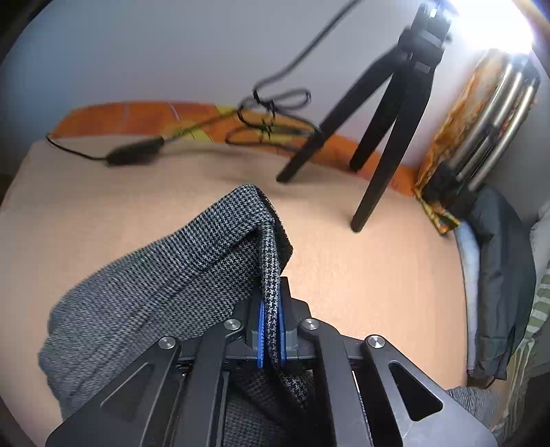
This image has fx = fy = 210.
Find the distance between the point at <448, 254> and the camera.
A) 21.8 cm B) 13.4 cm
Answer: A
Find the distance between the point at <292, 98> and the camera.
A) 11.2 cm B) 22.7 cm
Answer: B
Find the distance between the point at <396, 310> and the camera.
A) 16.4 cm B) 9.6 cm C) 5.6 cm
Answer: A
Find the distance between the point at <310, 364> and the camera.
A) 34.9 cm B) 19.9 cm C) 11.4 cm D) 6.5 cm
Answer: D
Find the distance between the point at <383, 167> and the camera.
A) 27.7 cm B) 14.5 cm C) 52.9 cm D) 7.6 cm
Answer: B
